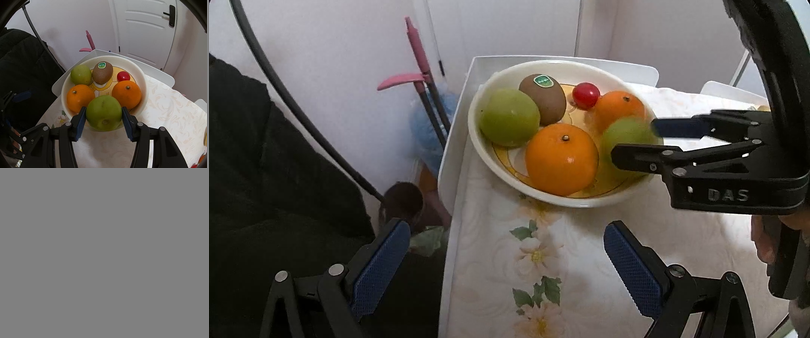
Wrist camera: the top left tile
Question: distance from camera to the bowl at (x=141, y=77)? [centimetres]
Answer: 16.7 centimetres

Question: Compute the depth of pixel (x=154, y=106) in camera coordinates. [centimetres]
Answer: 14.6 centimetres

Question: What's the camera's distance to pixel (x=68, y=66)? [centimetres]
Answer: 69.2 centimetres

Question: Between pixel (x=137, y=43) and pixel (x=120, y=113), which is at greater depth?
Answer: pixel (x=137, y=43)

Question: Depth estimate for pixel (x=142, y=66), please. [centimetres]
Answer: 18.7 centimetres

